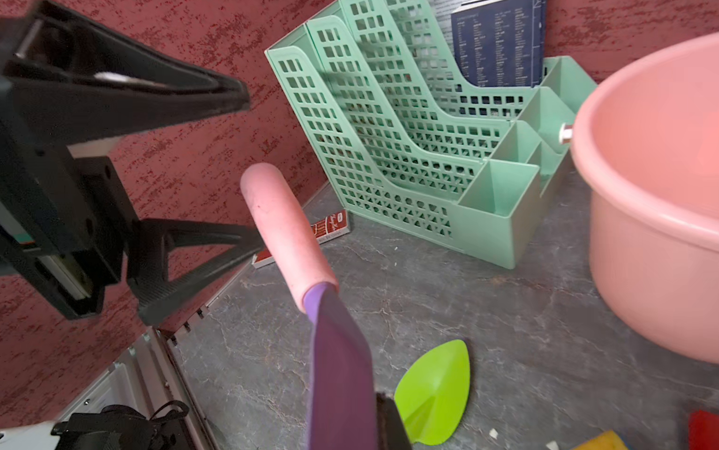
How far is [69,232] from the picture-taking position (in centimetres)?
12.8

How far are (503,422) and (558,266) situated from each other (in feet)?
0.596

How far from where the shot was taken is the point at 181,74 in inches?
5.52

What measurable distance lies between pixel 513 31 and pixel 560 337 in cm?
41.5

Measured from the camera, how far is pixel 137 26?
484mm

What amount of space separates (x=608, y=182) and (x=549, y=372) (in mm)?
191

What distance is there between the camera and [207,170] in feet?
1.958

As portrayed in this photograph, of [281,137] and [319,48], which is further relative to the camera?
[281,137]

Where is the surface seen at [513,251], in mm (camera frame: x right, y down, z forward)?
(182, 30, 368)

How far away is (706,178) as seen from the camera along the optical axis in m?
0.296

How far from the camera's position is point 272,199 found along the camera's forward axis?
0.144 m

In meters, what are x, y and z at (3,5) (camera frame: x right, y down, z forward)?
(-0.428, -0.245, 0.399)

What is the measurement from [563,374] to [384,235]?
0.972ft

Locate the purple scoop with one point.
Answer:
(336, 402)

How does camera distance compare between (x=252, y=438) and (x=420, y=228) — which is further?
(x=420, y=228)

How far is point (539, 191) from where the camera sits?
0.381 meters

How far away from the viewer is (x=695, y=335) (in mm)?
233

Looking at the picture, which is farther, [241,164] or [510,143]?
[241,164]
